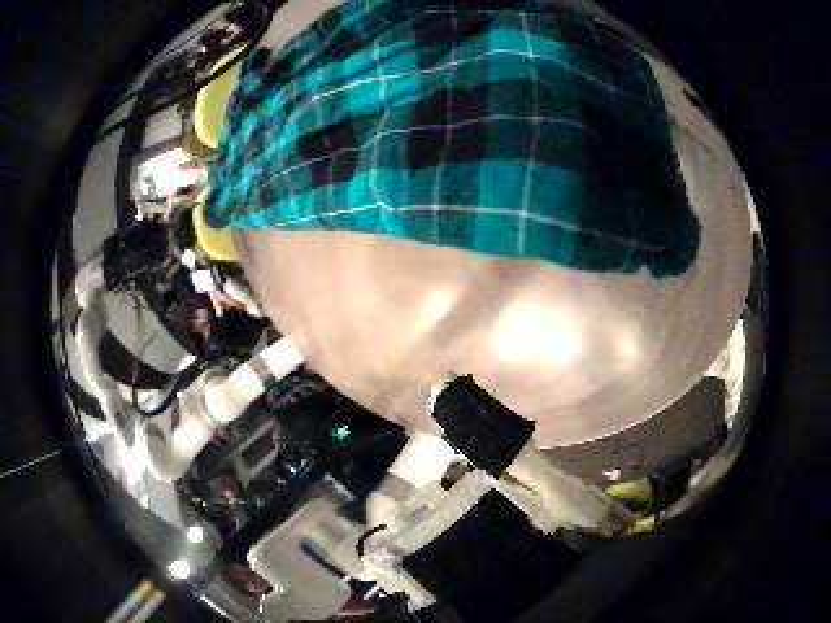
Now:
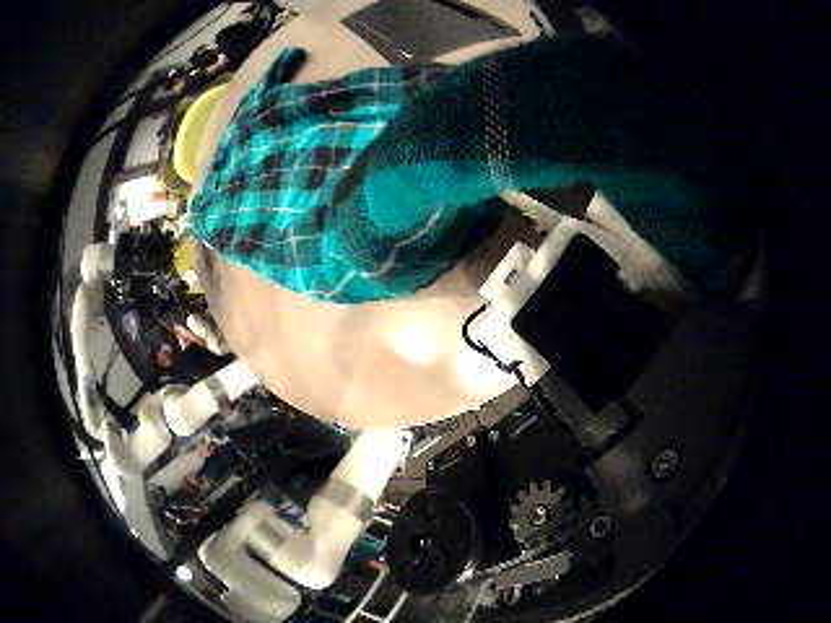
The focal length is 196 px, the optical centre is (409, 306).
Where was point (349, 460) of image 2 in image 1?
[405, 459]
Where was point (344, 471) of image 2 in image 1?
[400, 468]
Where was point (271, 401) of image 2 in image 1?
[319, 377]
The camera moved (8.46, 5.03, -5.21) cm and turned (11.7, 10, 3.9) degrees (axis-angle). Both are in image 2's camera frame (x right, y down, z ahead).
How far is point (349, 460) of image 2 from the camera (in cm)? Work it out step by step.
Same point in image 1: (405, 459)
Lens distortion: too large to triangulate
Depth ≈ 28.9 cm
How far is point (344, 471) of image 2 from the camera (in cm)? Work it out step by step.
Same point in image 1: (400, 468)
Lens distortion: too large to triangulate
Depth ≈ 26.6 cm
